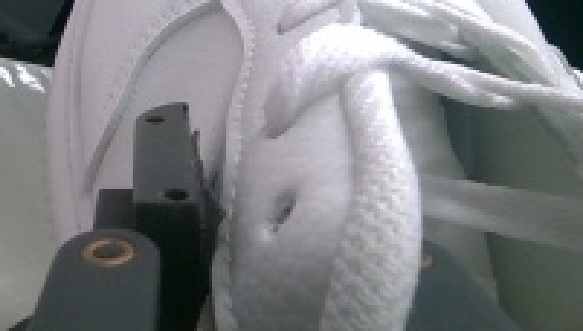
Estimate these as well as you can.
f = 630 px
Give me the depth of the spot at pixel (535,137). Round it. Close to 11 cm.
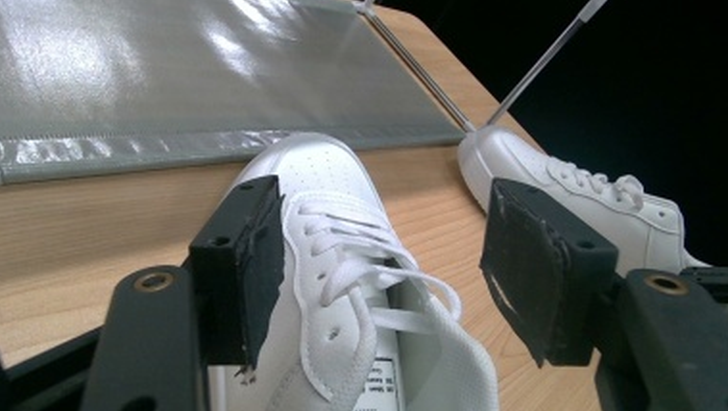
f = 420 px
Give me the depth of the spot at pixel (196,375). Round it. Close to 5 cm.
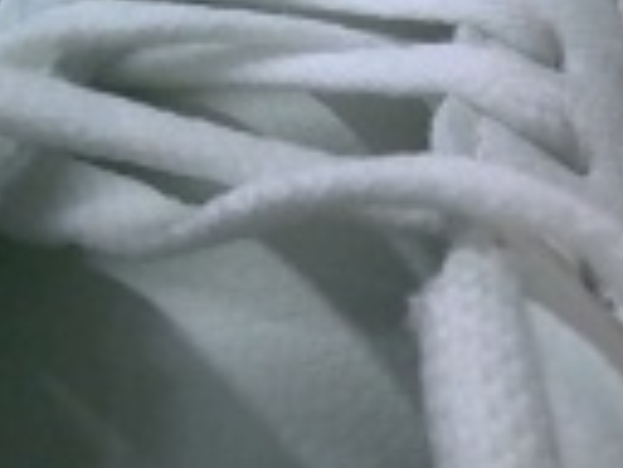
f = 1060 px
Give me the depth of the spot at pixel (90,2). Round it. Close to 11 cm.
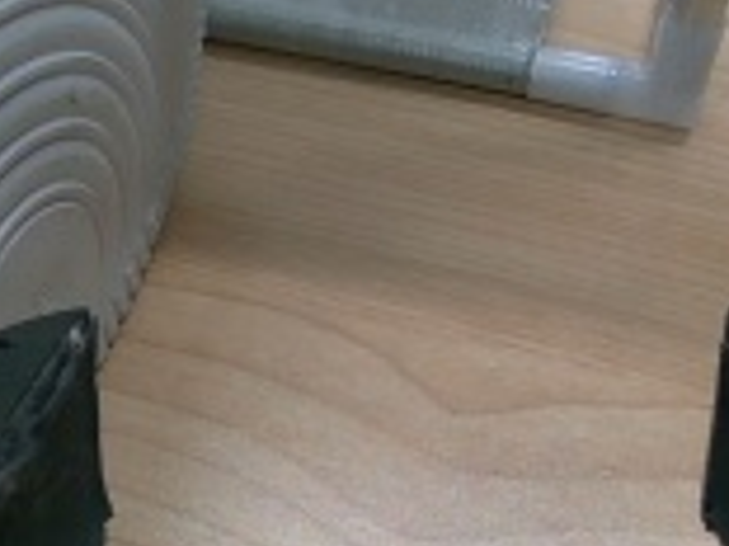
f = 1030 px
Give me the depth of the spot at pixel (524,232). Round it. Close to 20 cm.
